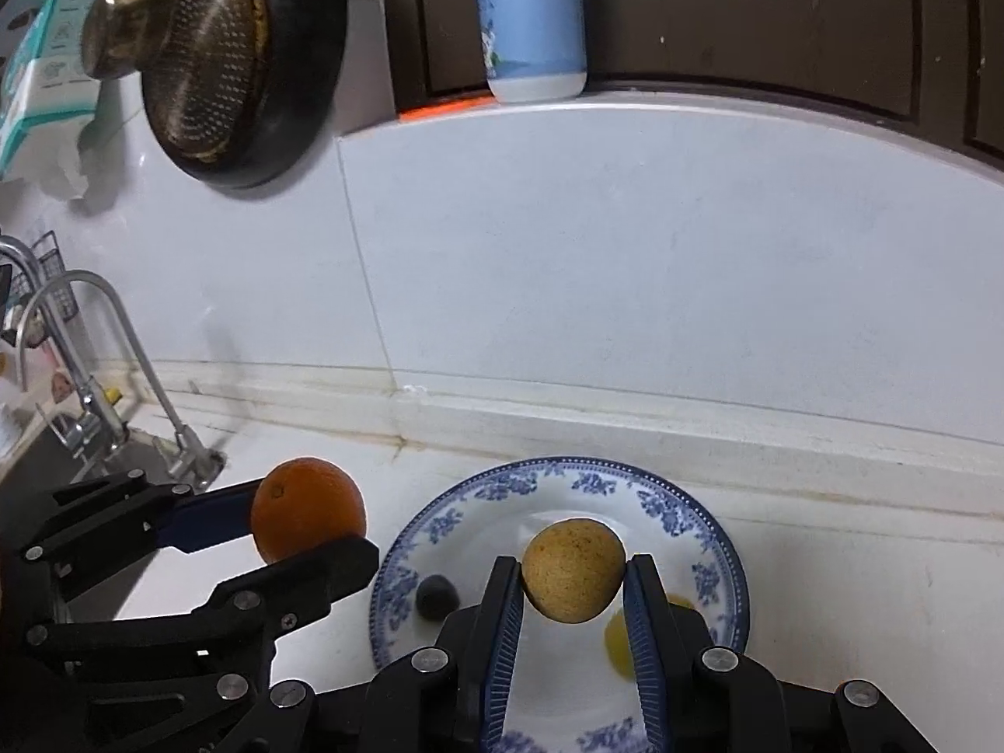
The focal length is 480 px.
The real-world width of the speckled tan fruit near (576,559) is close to 0.03 m.
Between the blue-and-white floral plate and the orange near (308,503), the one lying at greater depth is the blue-and-white floral plate.
